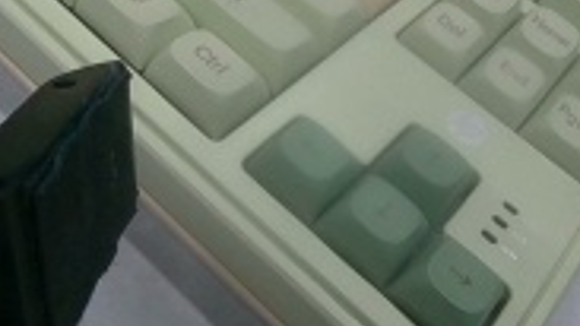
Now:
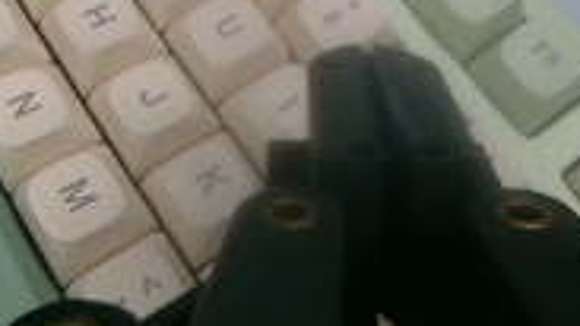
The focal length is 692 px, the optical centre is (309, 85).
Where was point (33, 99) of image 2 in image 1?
out of view
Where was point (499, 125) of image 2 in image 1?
out of view
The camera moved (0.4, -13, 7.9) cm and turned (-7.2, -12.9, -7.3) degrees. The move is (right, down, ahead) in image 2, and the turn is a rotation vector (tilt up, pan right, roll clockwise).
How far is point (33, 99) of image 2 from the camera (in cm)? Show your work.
Same point in image 1: out of view, so can't triangulate
Depth by eye ≈ 11.6 cm
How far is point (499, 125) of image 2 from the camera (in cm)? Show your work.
Same point in image 1: out of view, so can't triangulate
Depth by eye ≈ 13.1 cm
